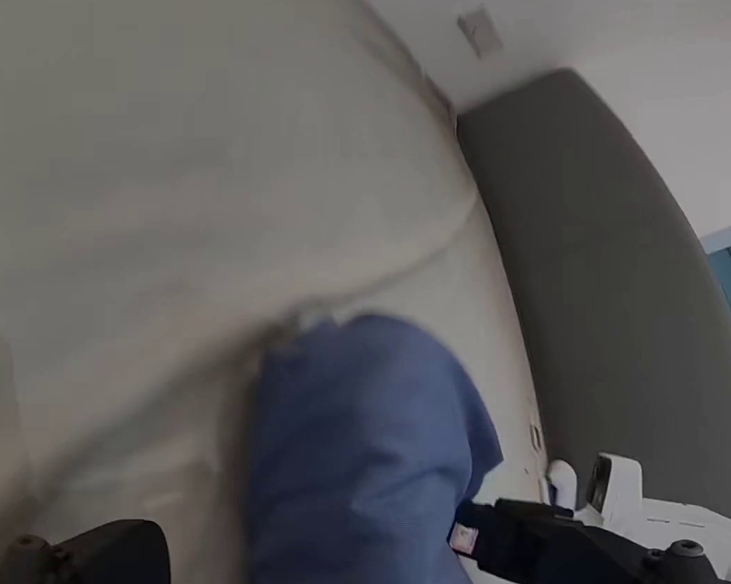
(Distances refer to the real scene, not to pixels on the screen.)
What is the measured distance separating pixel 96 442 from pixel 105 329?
41mm

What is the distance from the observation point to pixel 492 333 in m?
0.633

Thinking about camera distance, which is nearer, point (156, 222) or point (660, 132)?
point (156, 222)

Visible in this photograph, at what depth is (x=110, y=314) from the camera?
0.127 m

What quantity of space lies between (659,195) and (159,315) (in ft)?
3.561

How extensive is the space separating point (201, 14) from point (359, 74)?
0.327 m

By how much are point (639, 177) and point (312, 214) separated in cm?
98.3

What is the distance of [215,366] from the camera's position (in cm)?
16.3

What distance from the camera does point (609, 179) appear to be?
91.1 centimetres

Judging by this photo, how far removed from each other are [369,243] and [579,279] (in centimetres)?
71.8

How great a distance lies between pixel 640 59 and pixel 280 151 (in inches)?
60.17

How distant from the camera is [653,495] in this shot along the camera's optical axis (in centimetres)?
58.1

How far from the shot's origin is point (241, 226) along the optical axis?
0.209 metres

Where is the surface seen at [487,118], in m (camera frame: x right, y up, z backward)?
(0.418, 0.611, -1.271)

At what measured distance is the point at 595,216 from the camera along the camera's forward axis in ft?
2.936

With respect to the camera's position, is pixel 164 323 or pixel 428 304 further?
pixel 428 304

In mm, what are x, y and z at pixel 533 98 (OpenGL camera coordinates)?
(564, 670, -1190)

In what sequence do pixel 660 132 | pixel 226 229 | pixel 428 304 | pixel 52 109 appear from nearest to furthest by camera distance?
pixel 52 109
pixel 226 229
pixel 428 304
pixel 660 132

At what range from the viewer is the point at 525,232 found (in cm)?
99.9

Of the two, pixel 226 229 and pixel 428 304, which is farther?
pixel 428 304

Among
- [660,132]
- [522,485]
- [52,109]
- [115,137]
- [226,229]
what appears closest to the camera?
[52,109]

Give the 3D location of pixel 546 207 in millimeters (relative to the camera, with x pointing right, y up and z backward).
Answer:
(483, 238, -993)

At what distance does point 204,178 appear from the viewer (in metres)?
0.196
